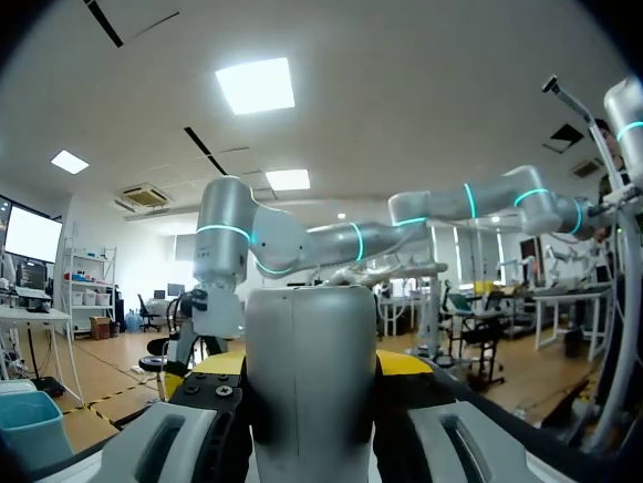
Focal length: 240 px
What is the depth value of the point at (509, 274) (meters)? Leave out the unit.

3.85

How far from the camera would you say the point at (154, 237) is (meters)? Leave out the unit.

4.70

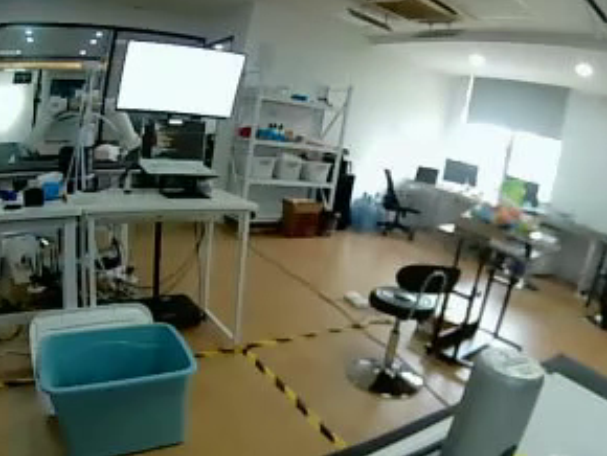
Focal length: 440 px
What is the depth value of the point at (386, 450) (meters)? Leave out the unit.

0.43

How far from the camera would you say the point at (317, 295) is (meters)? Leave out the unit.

3.08

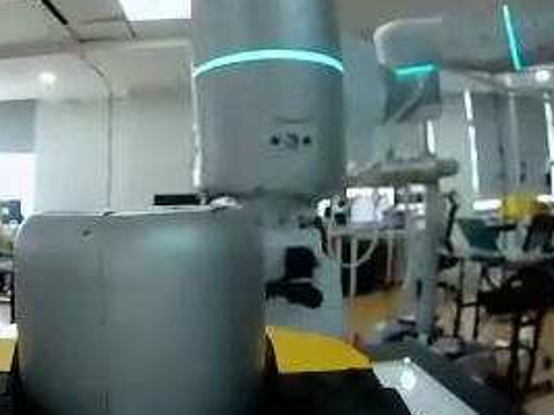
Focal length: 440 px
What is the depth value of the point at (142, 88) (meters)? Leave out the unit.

4.74

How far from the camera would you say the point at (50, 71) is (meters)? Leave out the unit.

4.04

